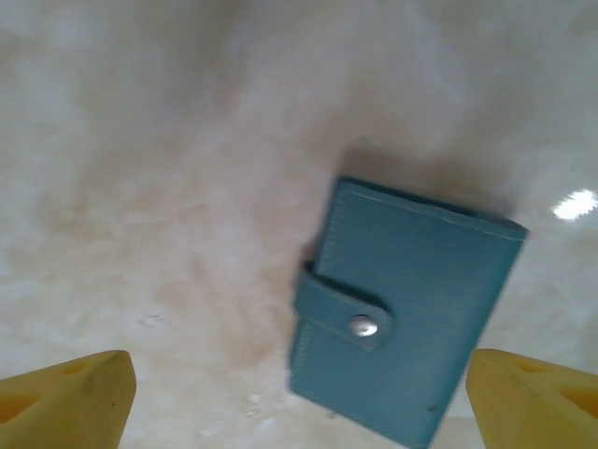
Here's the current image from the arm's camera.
How long would a straight line from the spot at (445, 49) to the card holder seen at (402, 337) be?

About 4.4 inches, straight-line.

what is distance of the card holder seen at (402, 337) to the camera

Close to 5.8 inches.

From this vantage point, how far off is the spot at (306, 137)?

The depth is 6.1 inches.

Depth-wise, how much farther is the spot at (443, 433) than the spot at (526, 184)?

by 1.6 inches

